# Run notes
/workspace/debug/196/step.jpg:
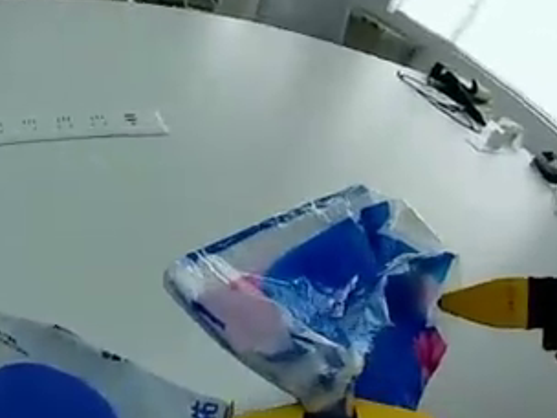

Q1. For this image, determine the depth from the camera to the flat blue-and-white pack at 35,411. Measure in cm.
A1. about 16.3 cm

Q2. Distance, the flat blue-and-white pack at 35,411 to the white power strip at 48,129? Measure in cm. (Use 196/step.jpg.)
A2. about 30.1 cm

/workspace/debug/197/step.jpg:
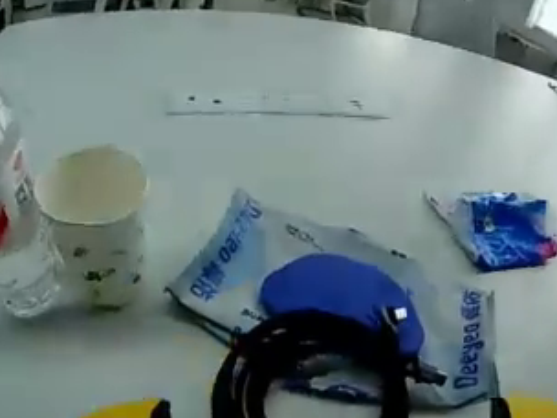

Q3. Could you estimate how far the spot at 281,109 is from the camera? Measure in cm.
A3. about 48.0 cm

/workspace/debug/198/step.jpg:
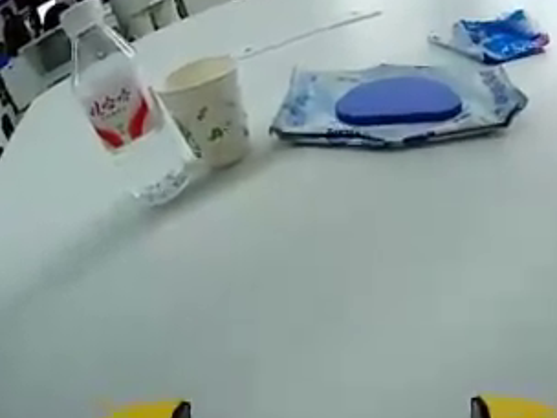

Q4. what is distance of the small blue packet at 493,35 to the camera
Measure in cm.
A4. about 39.0 cm

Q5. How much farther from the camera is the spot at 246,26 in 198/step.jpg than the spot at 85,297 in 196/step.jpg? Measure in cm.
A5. 45.0 cm

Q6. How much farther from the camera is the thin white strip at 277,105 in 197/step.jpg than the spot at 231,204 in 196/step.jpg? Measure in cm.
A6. 9.9 cm

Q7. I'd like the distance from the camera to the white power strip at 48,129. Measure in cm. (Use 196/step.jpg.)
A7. about 36.2 cm

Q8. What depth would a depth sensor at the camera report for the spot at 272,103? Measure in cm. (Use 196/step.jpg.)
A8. about 61.9 cm

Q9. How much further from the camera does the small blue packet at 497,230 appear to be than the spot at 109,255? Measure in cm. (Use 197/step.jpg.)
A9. about 13.9 cm

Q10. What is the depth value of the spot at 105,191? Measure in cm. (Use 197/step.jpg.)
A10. about 21.3 cm

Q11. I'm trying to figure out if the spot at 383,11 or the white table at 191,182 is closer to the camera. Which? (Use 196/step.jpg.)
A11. the white table at 191,182

